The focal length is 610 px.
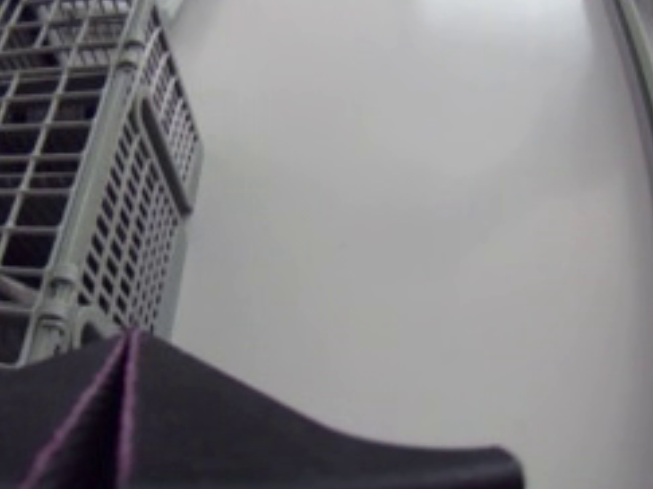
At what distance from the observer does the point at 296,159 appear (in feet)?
1.084

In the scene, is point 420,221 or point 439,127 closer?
point 420,221

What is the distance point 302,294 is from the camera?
0.288 meters

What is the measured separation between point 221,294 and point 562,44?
272 millimetres

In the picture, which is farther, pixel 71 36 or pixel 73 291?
pixel 71 36

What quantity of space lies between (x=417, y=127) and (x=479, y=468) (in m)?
0.308

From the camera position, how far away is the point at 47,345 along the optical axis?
0.540ft

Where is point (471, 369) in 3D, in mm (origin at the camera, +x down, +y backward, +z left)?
(56, -266, -67)

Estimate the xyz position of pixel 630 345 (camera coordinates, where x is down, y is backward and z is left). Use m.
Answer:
(0.050, -0.267, -0.149)

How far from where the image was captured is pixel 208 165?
33.0 centimetres

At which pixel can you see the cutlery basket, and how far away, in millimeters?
[36, 124], 194 millimeters

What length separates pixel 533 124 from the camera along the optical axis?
13.22 inches

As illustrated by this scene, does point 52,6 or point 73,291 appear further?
point 52,6

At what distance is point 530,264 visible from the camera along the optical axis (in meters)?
0.291

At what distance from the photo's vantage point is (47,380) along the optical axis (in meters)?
0.072

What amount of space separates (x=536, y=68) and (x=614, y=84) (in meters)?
0.054

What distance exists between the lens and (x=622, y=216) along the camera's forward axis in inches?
11.91

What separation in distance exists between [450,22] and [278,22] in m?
0.117
